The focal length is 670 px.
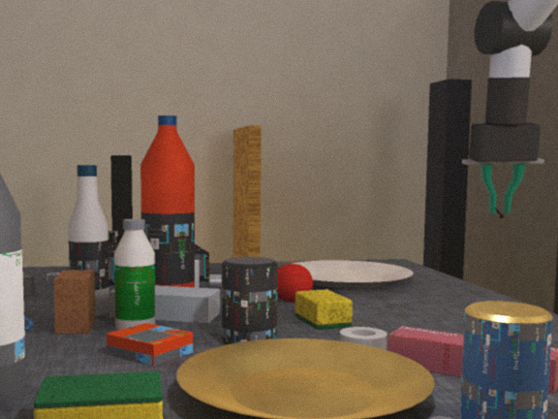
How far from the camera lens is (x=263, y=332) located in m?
0.85

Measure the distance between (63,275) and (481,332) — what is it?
58.4 cm

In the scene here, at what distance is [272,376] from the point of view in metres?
0.73

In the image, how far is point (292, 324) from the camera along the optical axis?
98.4 centimetres

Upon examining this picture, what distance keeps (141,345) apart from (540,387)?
437mm

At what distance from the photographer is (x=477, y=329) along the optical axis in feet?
1.93

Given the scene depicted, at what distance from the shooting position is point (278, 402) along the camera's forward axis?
0.65 meters

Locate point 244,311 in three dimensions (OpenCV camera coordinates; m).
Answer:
(-0.044, 0.130, 0.844)

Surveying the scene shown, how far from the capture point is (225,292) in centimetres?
85.9

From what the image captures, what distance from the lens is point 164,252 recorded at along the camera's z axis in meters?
1.06

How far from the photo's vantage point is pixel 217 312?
102.9 cm

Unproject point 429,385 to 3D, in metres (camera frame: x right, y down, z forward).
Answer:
(0.148, 0.173, 0.654)

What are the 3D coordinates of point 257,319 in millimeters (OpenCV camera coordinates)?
(-28, 140, 847)

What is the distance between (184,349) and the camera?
81.5 cm

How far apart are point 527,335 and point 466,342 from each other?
0.06 m
